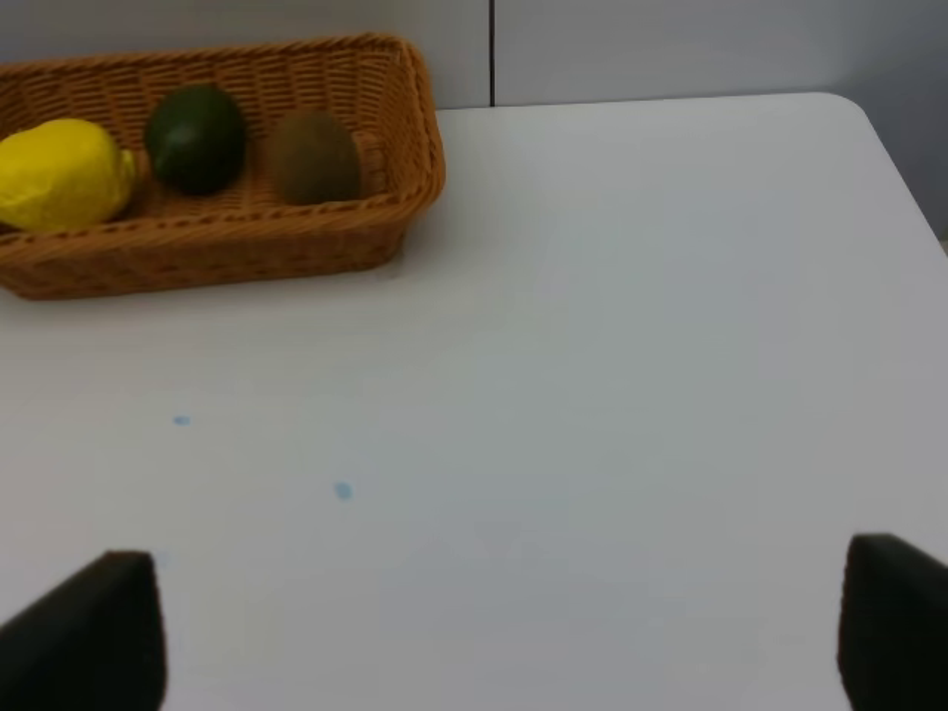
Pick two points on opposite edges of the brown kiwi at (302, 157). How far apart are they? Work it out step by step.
Real size ~ 5.7 cm
Endpoints: (266, 161), (359, 151)
Size in the image = sqrt((359 - 266)**2 + (161 - 151)**2) = 94 px
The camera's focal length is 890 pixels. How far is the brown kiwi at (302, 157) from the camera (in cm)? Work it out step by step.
Depth = focal length * real size / size in the image = 890 * 5.7 / 94 = 54.0 cm
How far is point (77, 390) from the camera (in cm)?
49.6
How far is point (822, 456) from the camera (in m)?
0.461
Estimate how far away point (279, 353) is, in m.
0.514
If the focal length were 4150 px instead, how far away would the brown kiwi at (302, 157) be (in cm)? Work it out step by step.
Depth = focal length * real size / size in the image = 4150 * 5.7 / 94 = 251.6 cm
